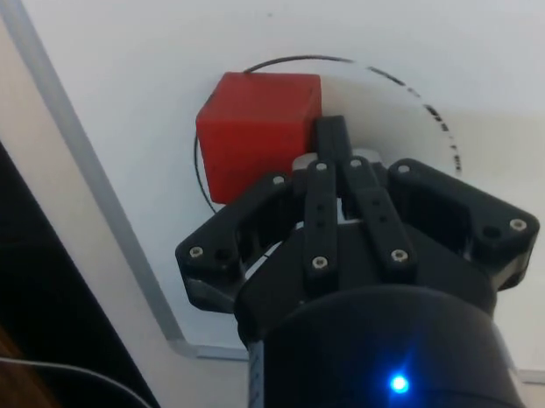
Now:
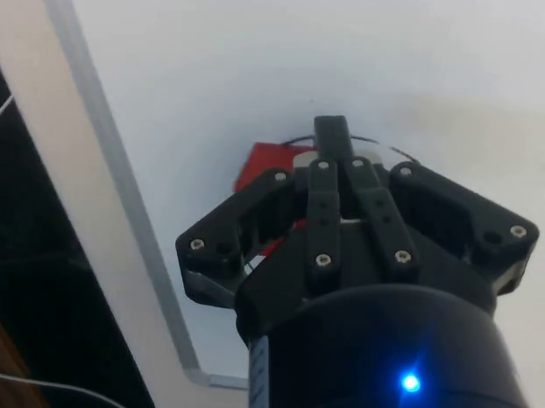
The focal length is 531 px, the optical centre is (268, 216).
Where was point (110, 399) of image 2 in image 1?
[107, 377]
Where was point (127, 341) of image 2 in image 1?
[107, 315]
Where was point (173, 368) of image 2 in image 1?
[159, 341]
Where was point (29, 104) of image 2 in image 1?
out of view
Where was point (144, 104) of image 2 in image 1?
[78, 38]
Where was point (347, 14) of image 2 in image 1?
out of view
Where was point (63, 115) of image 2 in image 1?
out of view
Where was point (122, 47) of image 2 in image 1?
out of view
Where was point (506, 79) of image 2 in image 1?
out of view
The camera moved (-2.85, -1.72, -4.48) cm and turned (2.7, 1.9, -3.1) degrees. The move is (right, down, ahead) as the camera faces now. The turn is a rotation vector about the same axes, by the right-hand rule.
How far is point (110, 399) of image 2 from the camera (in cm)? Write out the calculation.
In image 1: (107, 377)
Lens distortion: small
Without the rotation = (107, 377) rotated by (-2.7, -1.9, 3.1) degrees = (76, 397)
Shift in x = 76 − 110 = -34 px
Pixels from centre = 76 − 268 = -192 px
Depth = (focal length × move right − pixels from centre × move ahead) ÷ shift = (531 × (-2.85) − (-192) × (-4.48)) ÷ (-34) = (-1513.35 − 860.16) ÷ (-34) = -2373.51 ÷ (-34) = 69.8 cm
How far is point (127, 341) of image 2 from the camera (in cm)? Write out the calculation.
In image 1: (107, 315)
Lens distortion: small
Without the rotation = (107, 315) rotated by (-2.7, -1.9, 3.1) degrees = (80, 333)
Shift in x = 80 − 127 = -47 px
Pixels from centre = 80 − 268 = -188 px
Depth = (focal length × move right − pixels from centre × move ahead) ÷ shift = (531 × (-2.85) − (-188) × (-4.48)) ÷ (-47) = (-1513.35 − 842.24) ÷ (-47) = -2355.59 ÷ (-47) = 50.1 cm
